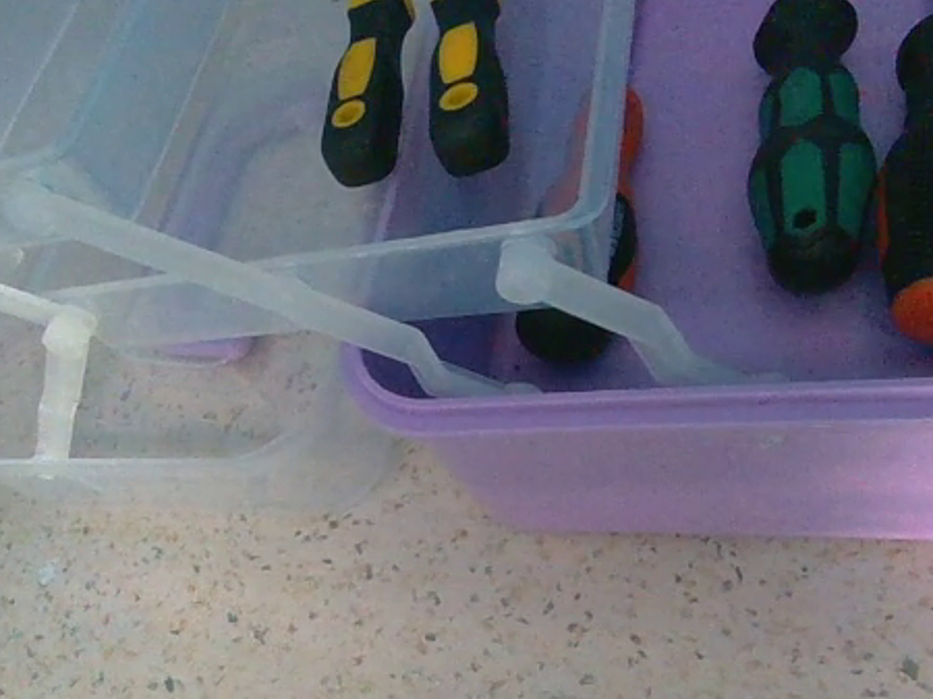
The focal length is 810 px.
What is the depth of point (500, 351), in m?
0.24
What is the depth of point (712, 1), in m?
0.28
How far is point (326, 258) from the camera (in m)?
0.15
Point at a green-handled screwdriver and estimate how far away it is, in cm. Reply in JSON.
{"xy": [813, 164], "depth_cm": 19.8}
